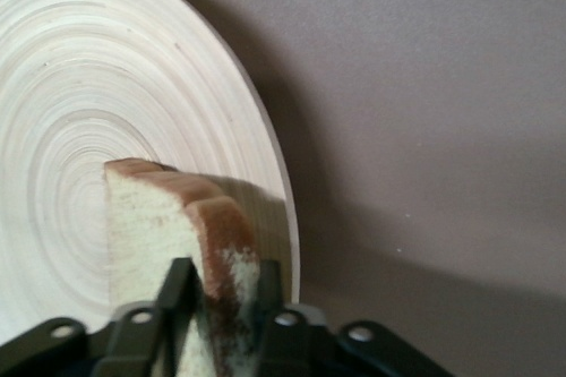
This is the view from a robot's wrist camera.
In the direction the gripper is pointing, would moving 2.1 inches take the fingertips beyond the plate at pixel x=39, y=125? Return JSON.

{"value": false}

For a robot that picked up the plate at pixel x=39, y=125, which way would it carry it to reach the bread at pixel x=174, y=238, left or right in the frame? Return JSON.

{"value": "right"}

In the camera frame, which vertical direction should the end effector take to move away from the plate at pixel x=39, y=125: up or down? Return JSON.

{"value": "down"}

In camera depth, does carrying the bread at pixel x=174, y=238 to the plate at pixel x=39, y=125 take it farther from the lens or closer to the lens? Return JSON.

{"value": "farther"}

Looking at the picture, is the plate at pixel x=39, y=125 down or up from the bread at pixel x=174, y=238? Just say which. Return JSON.

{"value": "up"}

